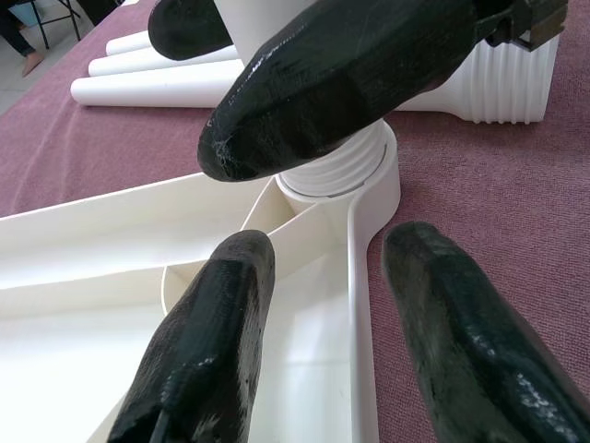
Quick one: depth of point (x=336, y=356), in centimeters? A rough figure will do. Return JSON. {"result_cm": 13}
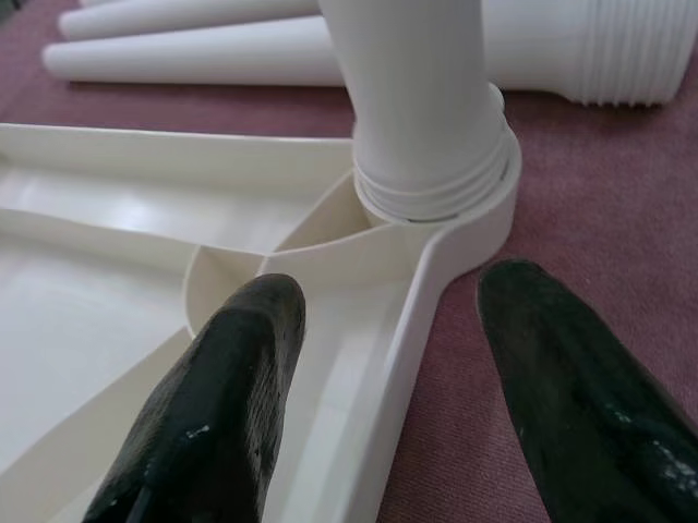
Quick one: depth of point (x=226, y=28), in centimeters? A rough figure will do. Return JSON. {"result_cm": 25}
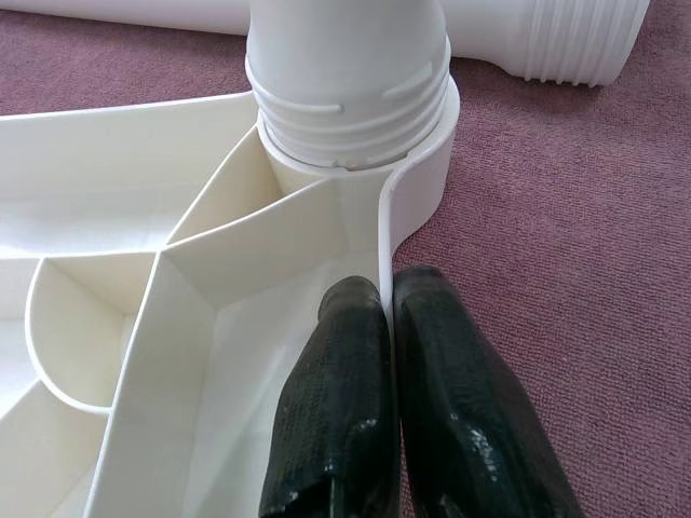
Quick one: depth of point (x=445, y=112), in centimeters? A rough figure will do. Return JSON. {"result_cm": 12}
